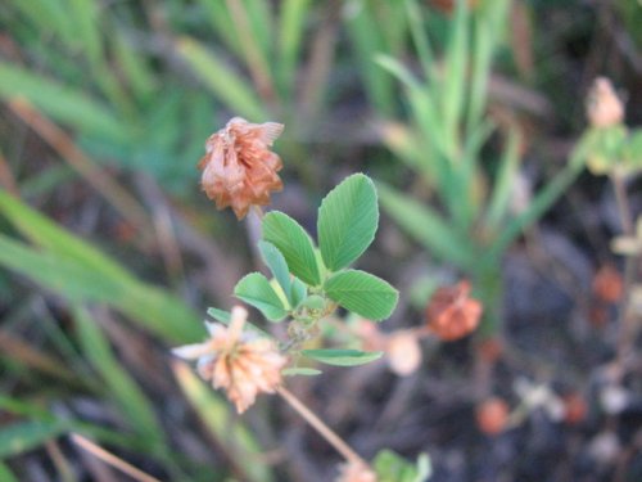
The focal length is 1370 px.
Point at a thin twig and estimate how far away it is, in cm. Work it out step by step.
Location: (322, 428)
Edge pixels: (279, 387), (367, 465)
Apparent size = sqrt((367 - 279)^2 + (465 - 387)^2) = 118 px
Real size: about 1.7 cm
Distance from the camera = focal length * real size / apparent size = 1370 * 1.7 / 118 = 19.7 cm
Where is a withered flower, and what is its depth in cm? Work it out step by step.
Location: (236, 360)
Edge pixels: (186, 345), (277, 384)
Apparent size = sqrt((277 - 186)^2 + (384 - 345)^2) = 99 px
Real size: about 1.2 cm
Distance from the camera = focal length * real size / apparent size = 1370 * 1.2 / 99 = 16.6 cm
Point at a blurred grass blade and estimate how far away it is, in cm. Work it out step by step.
Location: (117, 379)
Edge pixels: (73, 309), (158, 446)
Apparent size = sqrt((158 - 73)^2 + (446 - 309)^2) = 161 px
Real size: about 3.1 cm
Distance from the camera = focal length * real size / apparent size = 1370 * 3.1 / 161 = 26.4 cm
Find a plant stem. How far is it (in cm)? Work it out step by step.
Location: (628, 269)
Edge pixels: (620, 174), (623, 361)
Apparent size = sqrt((623 - 620)^2 + (361 - 174)^2) = 187 px
Real size: about 3.3 cm
Distance from the camera = focal length * real size / apparent size = 1370 * 3.3 / 187 = 24.2 cm
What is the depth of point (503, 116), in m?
0.290
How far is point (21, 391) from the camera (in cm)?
28.6
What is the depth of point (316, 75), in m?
0.304
